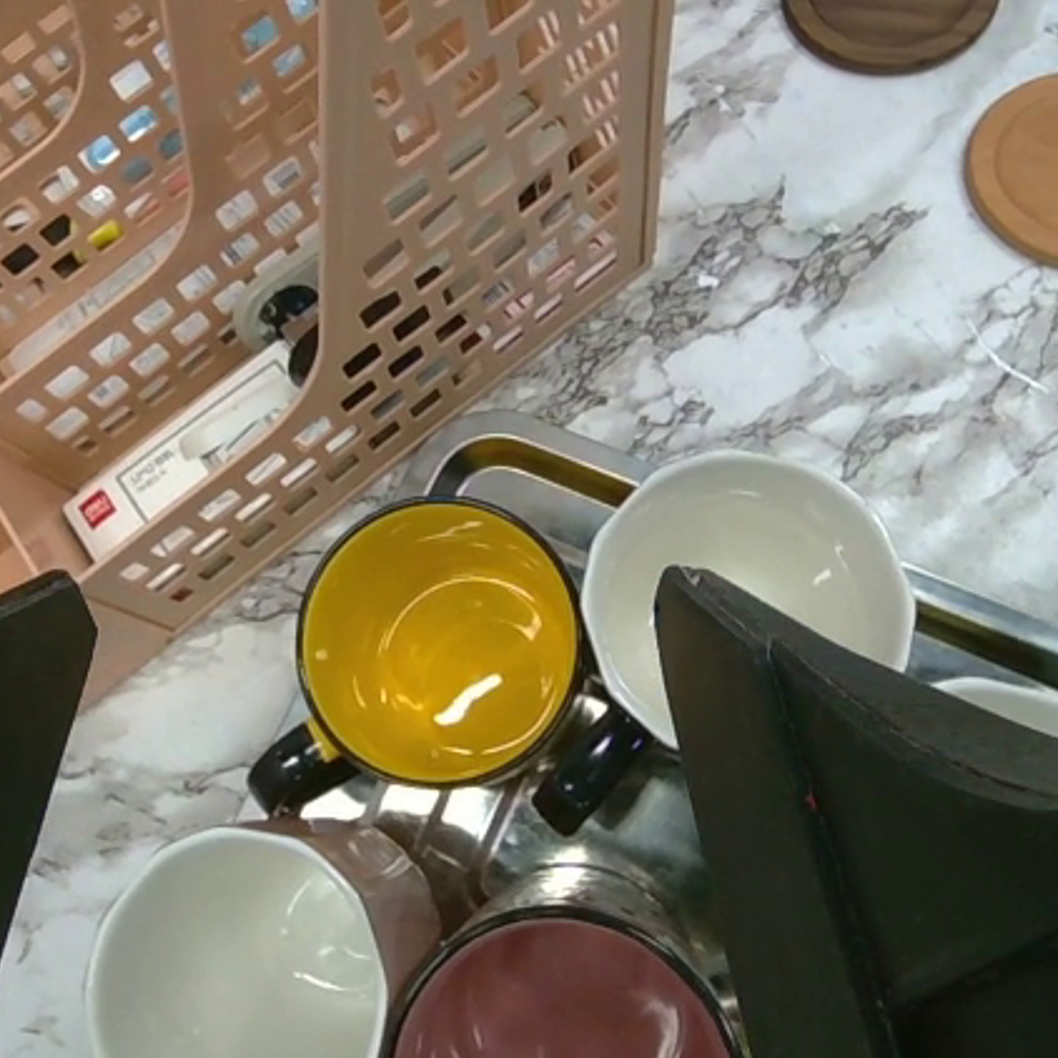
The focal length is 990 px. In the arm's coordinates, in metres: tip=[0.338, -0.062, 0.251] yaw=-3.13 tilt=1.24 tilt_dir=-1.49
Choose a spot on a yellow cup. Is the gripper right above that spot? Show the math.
Yellow cup: pixel (439, 625)
Where the gripper would land: (510, 734)
Gap right in the image ≈ -0.025 m
Gap up in the image ≈ 0.040 m
Image right, in the arm's axes = (cos(yaw), sin(yaw)) = (cos(-3.13), sin(-3.13)) = (-1.000, -0.012)
Image up, in the arm's axes = (-sin(yaw), cos(yaw)) = (0.012, -1.000)
Move = gap right · image right + gap up · image up = -0.025 · (-1.000, -0.012) + 0.040 · (0.012, -1.000) = (0.025, -0.040) m
Goal = tip + move = (0.338, -0.062) + (0.025, -0.040) = (0.363, -0.102) m
Length of the move = √(0.025² + (-0.040)²) = 0.047 m
Lined up (within 0.02 m)? 0.047 ≥ 0.02, so no
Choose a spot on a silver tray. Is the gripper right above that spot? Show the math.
Silver tray: pixel (477, 838)
Where the gripper would land: (510, 734)
Gap right in the image ≈ -0.014 m
Gap up in the image ≈ -0.036 m
Image right, in the arm's axes = (cos(yaw), sin(yaw)) = (cos(-3.13), sin(-3.13)) = (-1.000, -0.012)
Image up, in the arm's axes = (-sin(yaw), cos(yaw)) = (0.012, -1.000)
Move = gap right · image right + gap up · image up = -0.014 · (-1.000, -0.012) + (-0.036) · (0.012, -1.000) = (0.014, 0.036) m
Goal = tip + move = (0.338, -0.062) + (0.014, 0.036) = (0.352, -0.026) m
Length of the move = √(0.014² + 0.036²) = 0.039 m
Lined up (within 0.02 m)? 0.039 ≥ 0.02, so no
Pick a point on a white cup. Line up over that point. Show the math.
White cup: pixel (261, 938)
Where the gripper would land: (510, 734)
Gap right in the image ≈ -0.083 m
Gap up in the image ≈ -0.066 m
Image right, in the arm's axes = (cos(yaw), sin(yaw)) = (cos(-3.13), sin(-3.13)) = (-1.000, -0.012)
Image up, in the arm's axes = (-sin(yaw), cos(yaw)) = (0.012, -1.000)
Move = gap right · image right + gap up · image up = -0.083 · (-1.000, -0.012) + (-0.066) · (0.012, -1.000) = (0.082, 0.067) m
Goal = tip + move = (0.338, -0.062) + (0.082, 0.067) = (0.420, 0.005) m
Length of the move = √(0.082² + 0.067²) = 0.106 m
Already lined up (within 0.02 m)? 0.106 ≥ 0.02, so no
